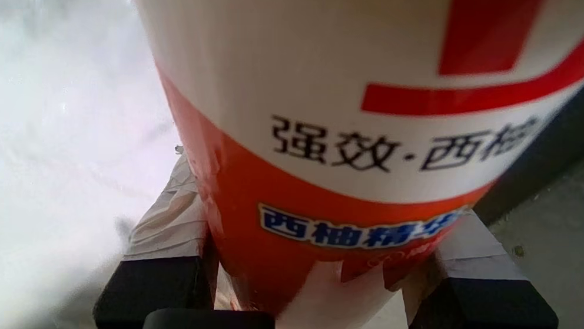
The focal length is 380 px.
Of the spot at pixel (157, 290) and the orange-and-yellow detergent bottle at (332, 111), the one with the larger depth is the spot at pixel (157, 290).
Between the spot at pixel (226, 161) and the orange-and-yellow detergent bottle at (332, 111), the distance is 22 millimeters.
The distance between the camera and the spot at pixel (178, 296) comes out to 79 millimeters.
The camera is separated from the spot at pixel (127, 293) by 79 millimeters.
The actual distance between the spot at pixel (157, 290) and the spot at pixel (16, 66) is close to 267 millimeters.
